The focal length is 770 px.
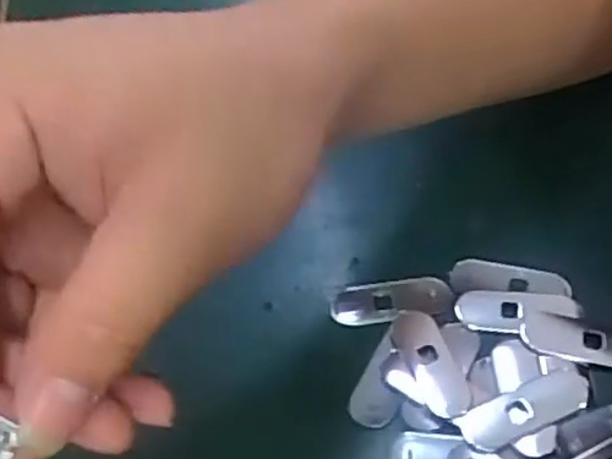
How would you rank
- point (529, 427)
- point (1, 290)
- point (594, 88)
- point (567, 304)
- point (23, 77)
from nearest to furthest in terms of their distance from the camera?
point (23, 77) → point (1, 290) → point (529, 427) → point (567, 304) → point (594, 88)

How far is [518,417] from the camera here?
28.1cm

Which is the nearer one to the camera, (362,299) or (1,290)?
(1,290)

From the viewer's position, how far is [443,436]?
28.2 cm

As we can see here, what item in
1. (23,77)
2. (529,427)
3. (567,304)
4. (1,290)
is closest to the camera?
(23,77)

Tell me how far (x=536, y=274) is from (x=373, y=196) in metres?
0.082

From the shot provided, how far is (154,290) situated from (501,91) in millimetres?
197

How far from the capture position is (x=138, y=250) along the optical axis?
188mm

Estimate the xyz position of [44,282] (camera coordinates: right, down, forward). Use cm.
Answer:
(-7.3, 1.5, 22.8)

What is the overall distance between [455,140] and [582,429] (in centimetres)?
14.7

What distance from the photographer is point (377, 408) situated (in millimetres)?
292

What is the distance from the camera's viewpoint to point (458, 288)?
32.0cm

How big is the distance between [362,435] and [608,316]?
11.4 cm

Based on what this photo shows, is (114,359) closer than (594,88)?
Yes

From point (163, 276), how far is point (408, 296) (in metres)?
0.150

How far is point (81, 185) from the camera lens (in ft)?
0.634

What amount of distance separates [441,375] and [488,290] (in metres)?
0.045

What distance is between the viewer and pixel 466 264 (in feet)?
1.067

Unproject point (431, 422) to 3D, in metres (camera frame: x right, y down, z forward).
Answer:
(0.048, 0.074, 0.286)

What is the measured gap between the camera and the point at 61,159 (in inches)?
7.45

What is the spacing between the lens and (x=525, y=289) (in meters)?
0.317

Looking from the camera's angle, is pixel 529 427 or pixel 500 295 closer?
pixel 529 427

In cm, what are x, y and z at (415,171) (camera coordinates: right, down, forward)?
(5.1, -2.6, 35.7)
